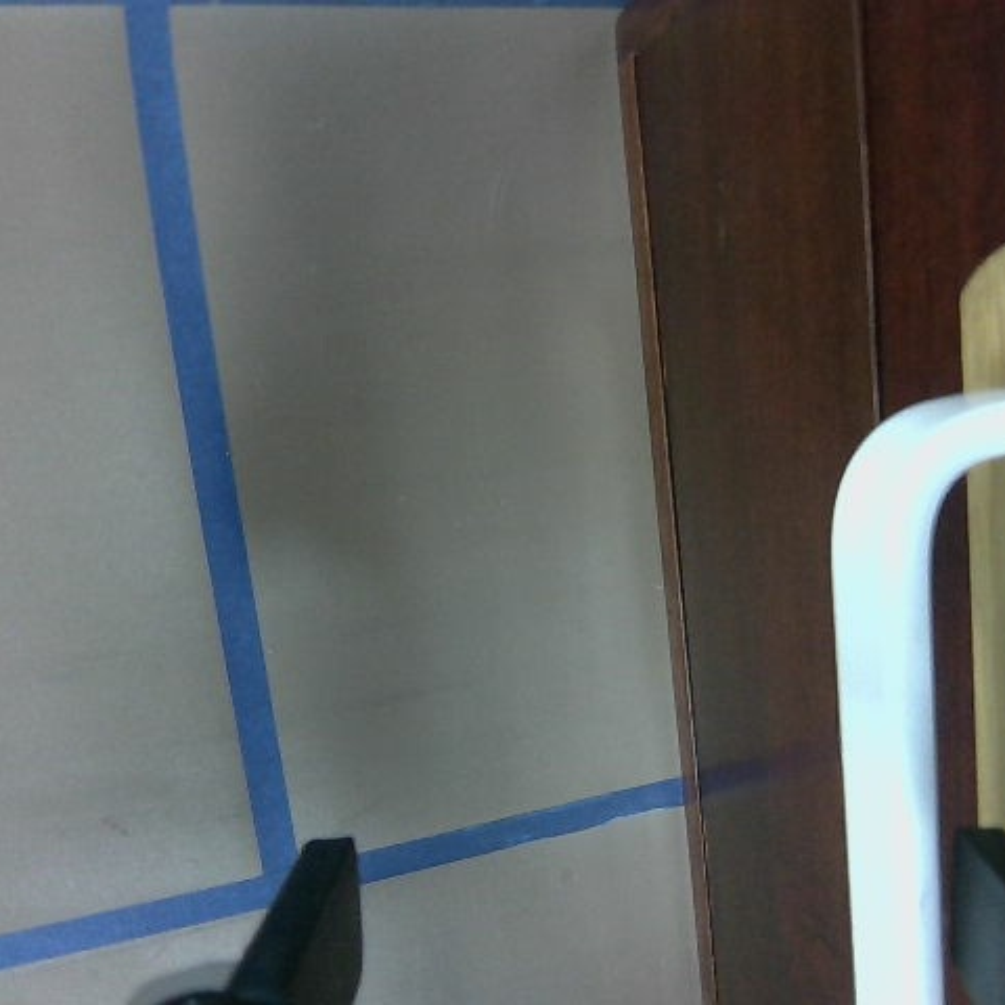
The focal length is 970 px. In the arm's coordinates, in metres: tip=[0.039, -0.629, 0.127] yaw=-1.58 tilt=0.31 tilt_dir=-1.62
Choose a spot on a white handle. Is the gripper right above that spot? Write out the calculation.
White handle: at (888, 668)
Where the gripper would land: (482, 653)
Offset right in the picture ≈ 0.022 m
Offset up in the picture ≈ 0.039 m
Picture right, in the arm's axes = (cos(yaw), sin(yaw)) = (cos(-1.58), sin(-1.58)) = (-0.009, -1.000)
Picture up, in the arm's axes = (-sin(yaw), cos(yaw)) = (1.000, -0.009)
Move = offset right × picture right + offset up × picture up = 0.022 × (-0.009, -1.000) + 0.039 × (1.000, -0.009) = (0.039, -0.022) m
Target = tip + move = (0.039, -0.629) + (0.039, -0.022) = (0.078, -0.651) m
Length of the move = √(0.039² + (-0.022)²) = 0.045 m
Lined up (within 0.02 m)? 0.045 ≥ 0.02, so no
